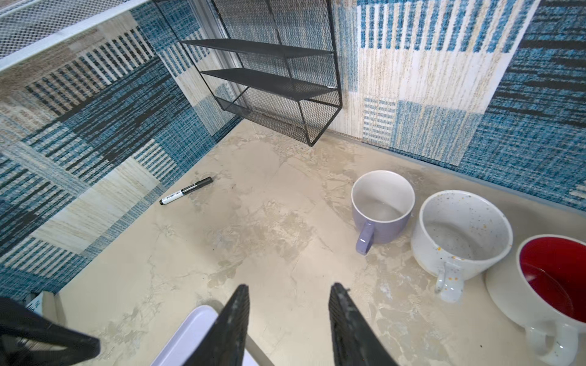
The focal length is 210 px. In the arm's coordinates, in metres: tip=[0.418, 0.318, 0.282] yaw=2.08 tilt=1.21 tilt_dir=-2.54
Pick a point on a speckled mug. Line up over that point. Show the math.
Speckled mug: pixel (462, 231)
Spot straight below the gripper: (335, 349)
Error right in the picture ≈ 0.211 m
Error up in the picture ≈ 0.123 m
Picture right, in the arm's axes = (cos(yaw), sin(yaw)) = (cos(2.08), sin(2.08)) = (-0.487, 0.873)
Picture up, in the arm's axes = (-sin(yaw), cos(yaw)) = (-0.873, -0.487)
Move = error right × picture right + error up × picture up = 0.211 × (-0.487, 0.873) + 0.123 × (-0.873, -0.487) = (-0.210, 0.124) m
Target = tip + move = (0.418, 0.318) + (-0.210, 0.124) = (0.208, 0.442) m
Length of the move = √((-0.210)² + 0.124²) = 0.244 m
Lined up already (within 0.02 m)? 0.244 ≥ 0.02, so no
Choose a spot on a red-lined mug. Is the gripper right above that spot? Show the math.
Red-lined mug: pixel (519, 282)
Spot straight below the gripper: (335, 349)
Error right in the picture ≈ 0.206 m
Error up in the picture ≈ 0.041 m
Picture right, in the arm's axes = (cos(yaw), sin(yaw)) = (cos(2.08), sin(2.08)) = (-0.487, 0.873)
Picture up, in the arm's axes = (-sin(yaw), cos(yaw)) = (-0.873, -0.487)
Move = error right × picture right + error up × picture up = 0.206 × (-0.487, 0.873) + 0.041 × (-0.873, -0.487) = (-0.136, 0.160) m
Target = tip + move = (0.418, 0.318) + (-0.136, 0.160) = (0.282, 0.478) m
Length of the move = √((-0.136)² + 0.160²) = 0.210 m
Lined up (within 0.02 m)? 0.210 ≥ 0.02, so no
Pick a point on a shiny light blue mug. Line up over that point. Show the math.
Shiny light blue mug: pixel (383, 193)
Spot straight below the gripper: (335, 349)
Error right in the picture ≈ 0.119 m
Error up in the picture ≈ 0.199 m
Picture right, in the arm's axes = (cos(yaw), sin(yaw)) = (cos(2.08), sin(2.08)) = (-0.487, 0.873)
Picture up, in the arm's axes = (-sin(yaw), cos(yaw)) = (-0.873, -0.487)
Move = error right × picture right + error up × picture up = 0.119 × (-0.487, 0.873) + 0.199 × (-0.873, -0.487) = (-0.232, 0.007) m
Target = tip + move = (0.418, 0.318) + (-0.232, 0.007) = (0.186, 0.325) m
Length of the move = √((-0.232)² + 0.007²) = 0.232 m
Lined up already (within 0.02 m)? 0.232 ≥ 0.02, so no
